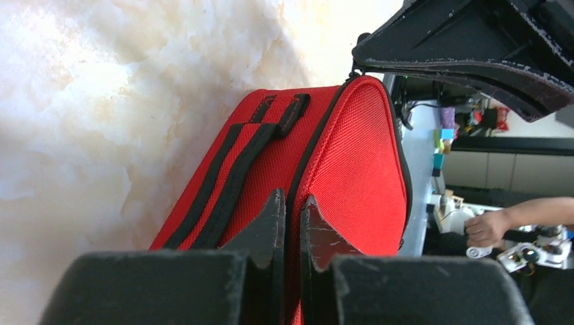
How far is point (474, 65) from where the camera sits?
0.16 m

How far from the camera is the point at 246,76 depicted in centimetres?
23.3

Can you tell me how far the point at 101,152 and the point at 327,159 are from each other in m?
0.12

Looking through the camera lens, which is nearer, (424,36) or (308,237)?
(308,237)

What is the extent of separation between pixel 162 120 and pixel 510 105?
0.22 m

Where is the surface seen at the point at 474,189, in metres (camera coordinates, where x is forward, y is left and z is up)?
(4.365, -2.754, -0.402)

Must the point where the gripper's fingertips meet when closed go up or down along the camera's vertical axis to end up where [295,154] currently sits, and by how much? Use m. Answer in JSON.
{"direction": "up", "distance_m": 0.024}

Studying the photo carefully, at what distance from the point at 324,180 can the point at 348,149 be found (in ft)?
0.10

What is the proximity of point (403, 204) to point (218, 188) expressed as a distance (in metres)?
0.18

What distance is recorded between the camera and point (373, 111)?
0.619 feet

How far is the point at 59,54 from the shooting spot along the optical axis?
0.432 feet

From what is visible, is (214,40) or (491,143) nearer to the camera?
(214,40)

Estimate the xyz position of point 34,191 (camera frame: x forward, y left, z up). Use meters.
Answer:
(0.128, 0.114, -0.013)

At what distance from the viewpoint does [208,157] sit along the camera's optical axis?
7.69 inches

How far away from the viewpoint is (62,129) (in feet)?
0.44

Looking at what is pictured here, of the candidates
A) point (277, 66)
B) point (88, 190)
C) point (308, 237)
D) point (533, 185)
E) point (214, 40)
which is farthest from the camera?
point (533, 185)

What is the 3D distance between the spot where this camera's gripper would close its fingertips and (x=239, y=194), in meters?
0.03

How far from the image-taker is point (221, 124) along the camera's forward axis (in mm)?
214

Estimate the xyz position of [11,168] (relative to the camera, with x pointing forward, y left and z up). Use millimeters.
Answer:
(121, 118, -2)

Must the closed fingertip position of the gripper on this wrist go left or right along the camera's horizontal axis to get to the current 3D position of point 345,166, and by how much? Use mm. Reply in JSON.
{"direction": "right", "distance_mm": 30}

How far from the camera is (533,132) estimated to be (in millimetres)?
4237

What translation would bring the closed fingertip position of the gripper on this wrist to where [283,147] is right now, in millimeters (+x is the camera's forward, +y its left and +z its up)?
(14, 5, 27)

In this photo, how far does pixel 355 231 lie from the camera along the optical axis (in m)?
0.19

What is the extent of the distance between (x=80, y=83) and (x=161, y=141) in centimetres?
5.1

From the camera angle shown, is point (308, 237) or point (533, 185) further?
point (533, 185)

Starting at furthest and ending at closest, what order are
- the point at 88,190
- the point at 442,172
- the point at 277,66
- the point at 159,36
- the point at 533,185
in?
the point at 533,185, the point at 442,172, the point at 277,66, the point at 159,36, the point at 88,190

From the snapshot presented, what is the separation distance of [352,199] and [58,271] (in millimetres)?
157
